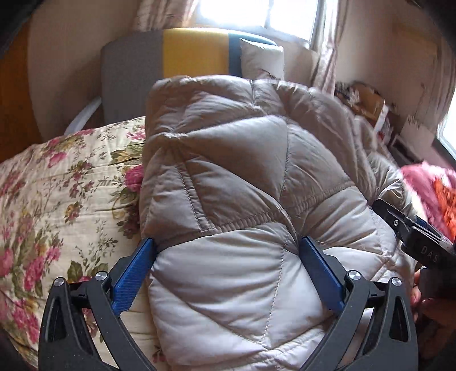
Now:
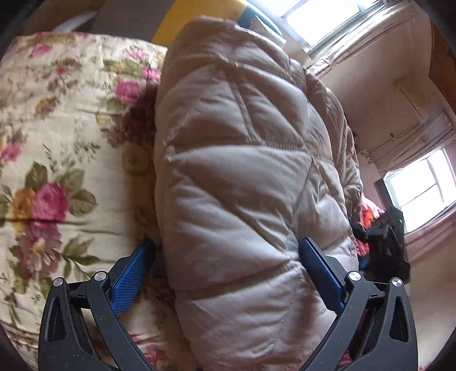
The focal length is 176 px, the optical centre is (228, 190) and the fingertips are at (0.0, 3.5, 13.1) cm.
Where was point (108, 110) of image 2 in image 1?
[121, 202]
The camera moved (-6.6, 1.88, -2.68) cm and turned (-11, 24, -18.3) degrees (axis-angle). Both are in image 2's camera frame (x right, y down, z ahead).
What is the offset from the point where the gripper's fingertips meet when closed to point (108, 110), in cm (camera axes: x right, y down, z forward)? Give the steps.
Same point in image 1: (121, 202)
Lens distortion: significant, but it mostly cancels in the depth
Corrected for the turn = (121, 202) rotated by (11, -24, 18.3) degrees = (-22, 96)
Disparity in x = -22 - 108 = -130 px
Pixels from centre = -22 - 228 = -250 px
Depth = (focal length * move right - pixels from centre * move ahead) / disparity = (176 * (-6.6) - (-250) * (-2.68)) / (-130) = (-1161.6 - 670) / (-130) = -1831.6 / (-130) = 14.1 cm
Right of the camera ~ -12.9 cm
Down from the camera ~ -8.6 cm
Offset = (right, down, depth) - fingertips = (-12.9, -8.6, 14.1) - (0.0, 3.5, 13.1) = (-12.9, -12.1, 1.0) cm
Between the fingers? no
